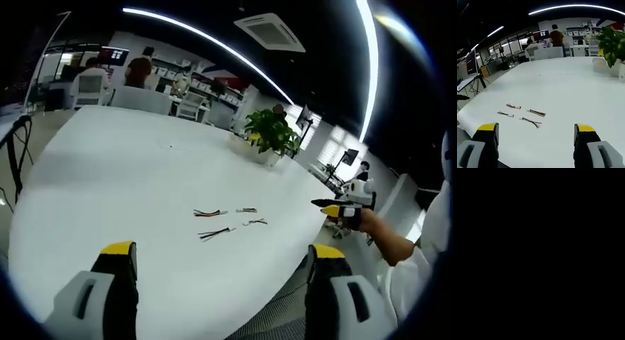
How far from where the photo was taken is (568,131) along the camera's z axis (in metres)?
0.214

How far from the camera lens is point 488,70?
402.2 cm

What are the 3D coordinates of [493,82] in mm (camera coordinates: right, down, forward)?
(-480, -17, 761)

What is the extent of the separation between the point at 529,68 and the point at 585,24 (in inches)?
200.39

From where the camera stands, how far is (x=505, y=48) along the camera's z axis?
16.554ft

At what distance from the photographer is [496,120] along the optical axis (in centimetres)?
30.0

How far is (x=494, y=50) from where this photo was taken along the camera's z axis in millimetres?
4993

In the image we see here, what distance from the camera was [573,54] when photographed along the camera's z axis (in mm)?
2673

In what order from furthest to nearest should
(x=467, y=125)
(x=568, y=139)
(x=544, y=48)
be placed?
1. (x=544, y=48)
2. (x=467, y=125)
3. (x=568, y=139)

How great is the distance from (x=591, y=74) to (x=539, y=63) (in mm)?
674

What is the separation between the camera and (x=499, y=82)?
28.88 inches

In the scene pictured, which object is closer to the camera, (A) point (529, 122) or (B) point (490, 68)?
(A) point (529, 122)

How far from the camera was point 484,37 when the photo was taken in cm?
367.2

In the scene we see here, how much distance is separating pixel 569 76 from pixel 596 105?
0.308 meters

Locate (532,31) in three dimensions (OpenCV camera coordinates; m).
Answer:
(-0.493, -3.336, 4.611)

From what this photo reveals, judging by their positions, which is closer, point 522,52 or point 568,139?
point 568,139

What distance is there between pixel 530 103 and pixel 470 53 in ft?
2.667

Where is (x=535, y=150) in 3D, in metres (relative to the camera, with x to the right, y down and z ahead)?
(-0.012, 0.181, 0.179)

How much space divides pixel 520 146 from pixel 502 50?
516.5 centimetres

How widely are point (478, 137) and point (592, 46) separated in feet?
10.018

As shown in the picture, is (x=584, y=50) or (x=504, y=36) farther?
(x=504, y=36)

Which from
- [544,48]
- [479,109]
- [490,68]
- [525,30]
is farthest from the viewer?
[525,30]

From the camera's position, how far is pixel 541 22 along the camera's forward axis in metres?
4.232
